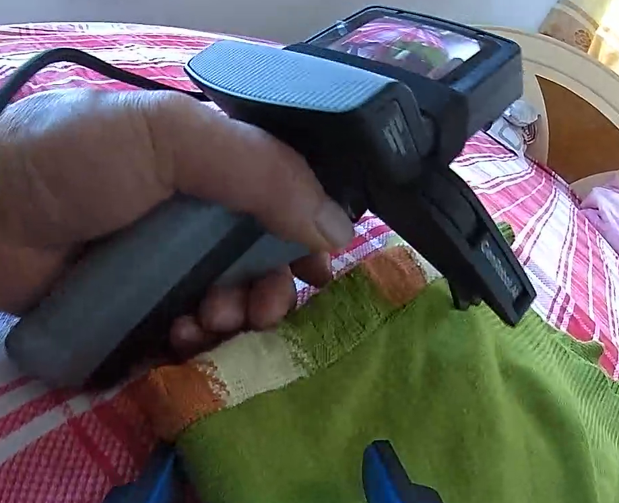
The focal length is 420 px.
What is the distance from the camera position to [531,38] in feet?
4.43

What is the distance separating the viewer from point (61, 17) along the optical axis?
1039 mm

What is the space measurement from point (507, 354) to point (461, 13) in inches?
71.77

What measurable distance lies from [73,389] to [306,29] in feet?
7.23

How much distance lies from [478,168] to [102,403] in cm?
67.9

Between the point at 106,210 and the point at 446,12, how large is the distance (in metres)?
1.93

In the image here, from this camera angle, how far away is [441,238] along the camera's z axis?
0.14 m

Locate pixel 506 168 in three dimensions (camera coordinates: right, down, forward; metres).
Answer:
(0.432, -0.200, 0.837)

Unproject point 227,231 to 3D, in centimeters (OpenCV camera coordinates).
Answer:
(-2.2, -0.6, 11.3)

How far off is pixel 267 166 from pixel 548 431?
0.565 ft

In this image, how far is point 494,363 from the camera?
182 millimetres

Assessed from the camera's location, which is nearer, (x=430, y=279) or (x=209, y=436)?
(x=209, y=436)

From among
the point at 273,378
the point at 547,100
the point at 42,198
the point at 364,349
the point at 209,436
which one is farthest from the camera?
the point at 547,100

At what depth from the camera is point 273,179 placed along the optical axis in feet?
0.35

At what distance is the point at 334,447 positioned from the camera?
4.89 inches

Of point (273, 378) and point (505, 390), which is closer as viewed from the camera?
point (273, 378)

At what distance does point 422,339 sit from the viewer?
180 millimetres

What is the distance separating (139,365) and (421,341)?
12.0 cm

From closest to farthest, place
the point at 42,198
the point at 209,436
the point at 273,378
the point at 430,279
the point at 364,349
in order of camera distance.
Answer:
the point at 42,198, the point at 209,436, the point at 273,378, the point at 364,349, the point at 430,279

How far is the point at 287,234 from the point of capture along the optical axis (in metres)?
0.12

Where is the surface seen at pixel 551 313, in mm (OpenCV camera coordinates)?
(216, 44, 321)

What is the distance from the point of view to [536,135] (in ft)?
4.70
